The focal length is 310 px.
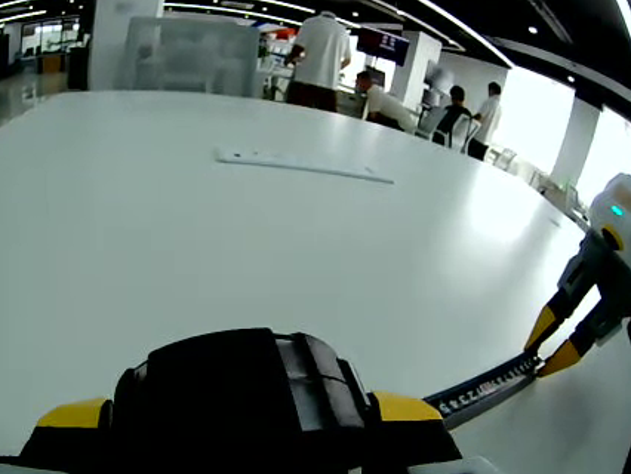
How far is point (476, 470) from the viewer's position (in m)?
0.055

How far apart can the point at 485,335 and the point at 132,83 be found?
3.676 feet

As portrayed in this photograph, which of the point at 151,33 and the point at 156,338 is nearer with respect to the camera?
the point at 156,338

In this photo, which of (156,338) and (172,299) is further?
(172,299)

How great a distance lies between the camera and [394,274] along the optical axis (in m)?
0.287

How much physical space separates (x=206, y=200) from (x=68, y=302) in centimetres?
17.6

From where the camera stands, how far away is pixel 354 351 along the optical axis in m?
0.195

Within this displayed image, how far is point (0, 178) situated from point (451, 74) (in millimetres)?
6972

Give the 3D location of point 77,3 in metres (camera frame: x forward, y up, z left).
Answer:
(3.333, 4.514, 4.061)

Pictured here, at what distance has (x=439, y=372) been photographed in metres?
0.199

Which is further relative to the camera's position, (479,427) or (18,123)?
(18,123)

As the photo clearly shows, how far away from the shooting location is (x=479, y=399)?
0.174 meters

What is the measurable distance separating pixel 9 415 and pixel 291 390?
0.147 m

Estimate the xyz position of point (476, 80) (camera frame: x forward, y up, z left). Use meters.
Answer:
(5.133, 3.048, -3.355)

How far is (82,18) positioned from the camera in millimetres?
3479

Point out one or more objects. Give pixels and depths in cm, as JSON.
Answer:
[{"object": "blade", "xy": [480, 393], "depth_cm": 17.9}, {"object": "black tape measure case", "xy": [242, 427], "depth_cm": 5.8}]

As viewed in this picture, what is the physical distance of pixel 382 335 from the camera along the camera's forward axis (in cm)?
21.6

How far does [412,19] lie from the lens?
15.521 ft
